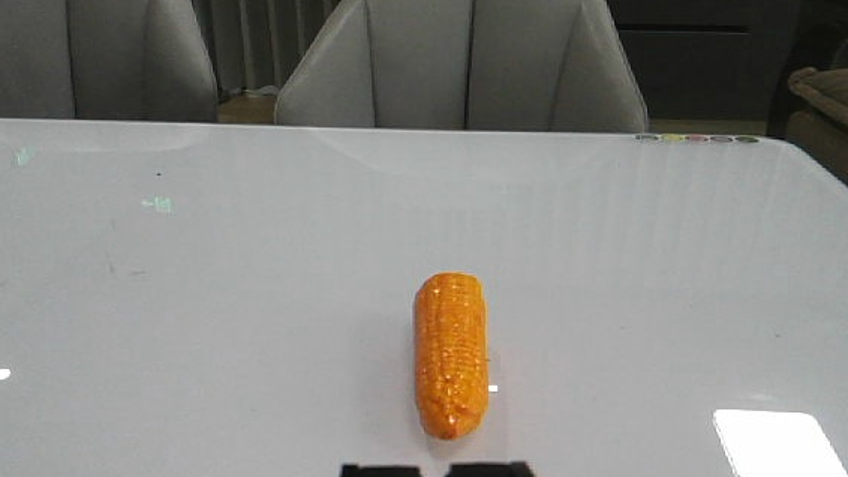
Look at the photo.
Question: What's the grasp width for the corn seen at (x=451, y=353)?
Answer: 4.0 cm

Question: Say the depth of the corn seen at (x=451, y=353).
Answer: 38.9 cm

